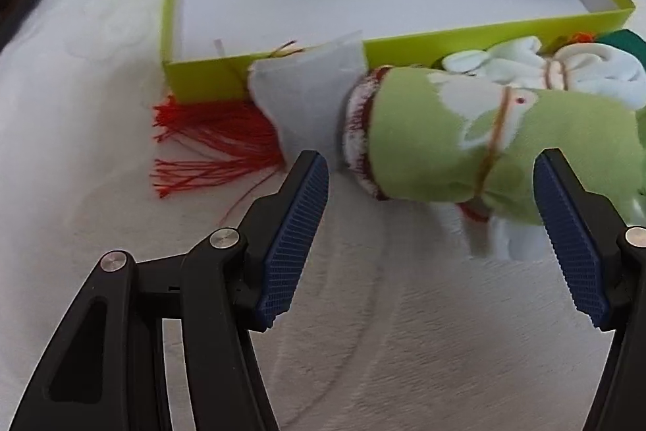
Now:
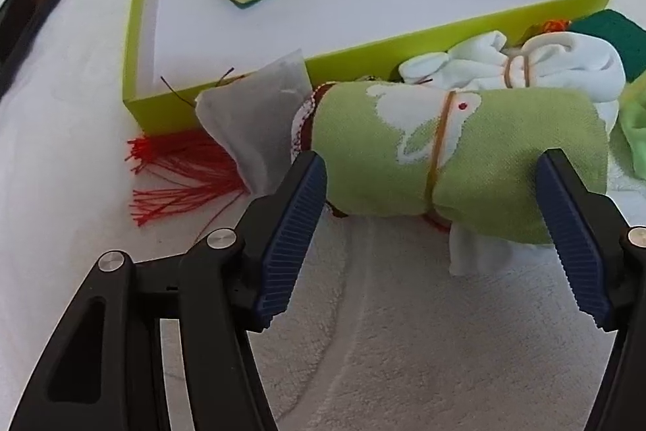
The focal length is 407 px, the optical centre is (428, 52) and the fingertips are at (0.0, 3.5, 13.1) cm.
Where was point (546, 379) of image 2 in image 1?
[570, 363]
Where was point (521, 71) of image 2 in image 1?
[559, 75]
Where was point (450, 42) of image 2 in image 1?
[489, 42]
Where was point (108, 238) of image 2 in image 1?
[125, 207]
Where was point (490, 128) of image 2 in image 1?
[547, 122]
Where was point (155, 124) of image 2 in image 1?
[188, 91]
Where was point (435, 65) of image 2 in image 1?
[476, 62]
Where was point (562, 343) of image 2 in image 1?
[584, 330]
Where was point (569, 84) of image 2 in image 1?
[602, 91]
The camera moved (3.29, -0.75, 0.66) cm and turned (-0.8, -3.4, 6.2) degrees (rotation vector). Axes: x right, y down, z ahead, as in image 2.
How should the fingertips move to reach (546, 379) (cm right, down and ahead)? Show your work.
In image 1: (570, 363)
Lens distortion: too large to triangulate
Estimated depth ~ 11.7 cm
Right of the camera ~ 4.7 cm
Down from the camera ~ 12.9 cm
Offset = (right, down, depth) - fingertips = (4.7, 12.9, 11.7) - (0.0, 3.5, 13.1) = (4.7, 9.4, -1.4) cm
Between the fingers? no
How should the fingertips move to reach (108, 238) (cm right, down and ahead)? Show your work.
In image 1: (125, 207)
Lens distortion: too large to triangulate
Estimated depth ~ 12.6 cm
Right of the camera ~ -14.4 cm
Down from the camera ~ 8.4 cm
Offset = (right, down, depth) - fingertips = (-14.4, 8.4, 12.6) - (0.0, 3.5, 13.1) = (-14.4, 4.9, -0.5) cm
Between the fingers? no
